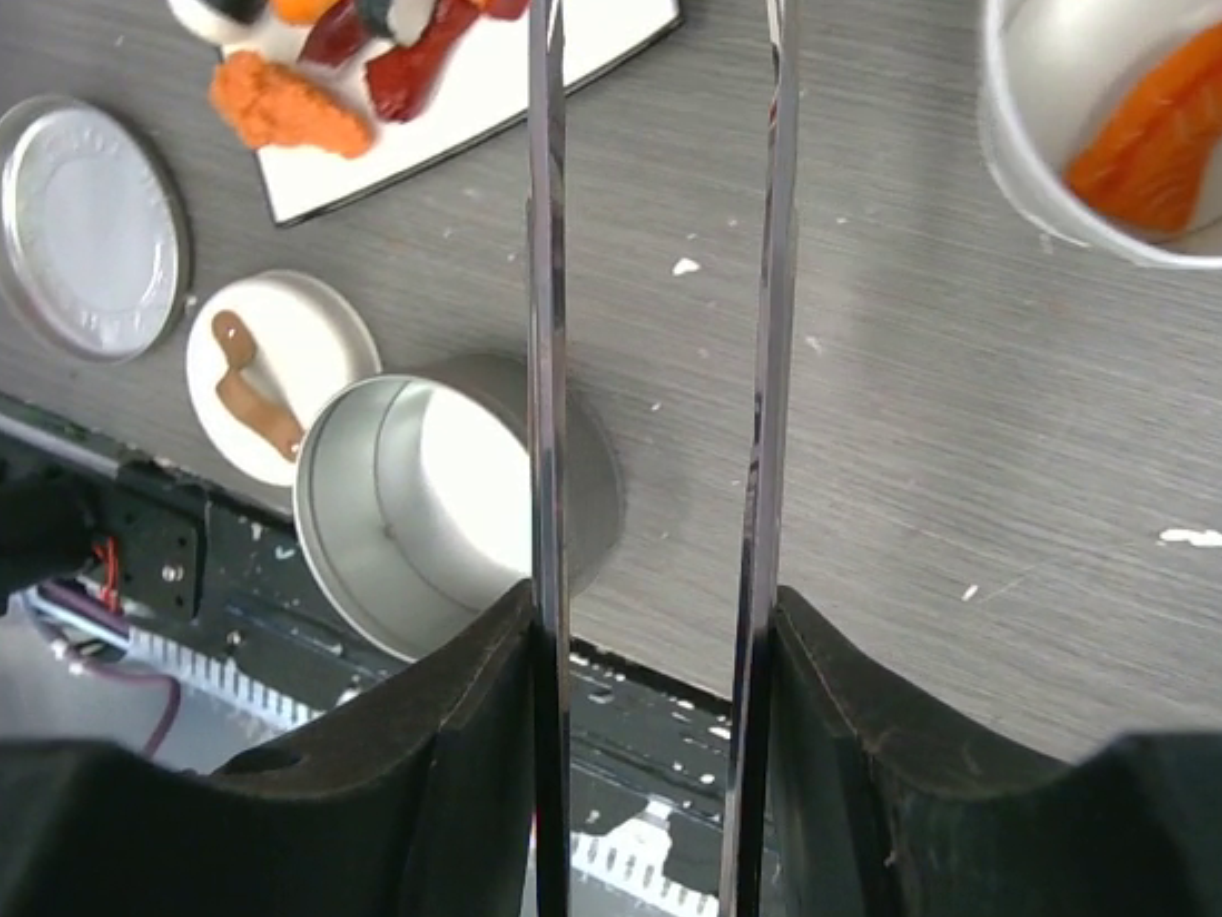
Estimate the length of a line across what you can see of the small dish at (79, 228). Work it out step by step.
Actual span: about 14.3 cm
Opposite edges: (7, 114), (151, 344)
Span in the image = sqrt((151 - 7)^2 + (344 - 114)^2) = 271 px
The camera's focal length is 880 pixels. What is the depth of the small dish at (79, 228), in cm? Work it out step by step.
Distance = focal length * actual span / span in the image = 880 * 14.3 / 271 = 46.4 cm
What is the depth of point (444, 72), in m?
0.367
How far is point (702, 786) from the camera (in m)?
0.444
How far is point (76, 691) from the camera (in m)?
0.583
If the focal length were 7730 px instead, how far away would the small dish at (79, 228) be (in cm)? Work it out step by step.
Distance = focal length * actual span / span in the image = 7730 * 14.3 / 271 = 407.9 cm
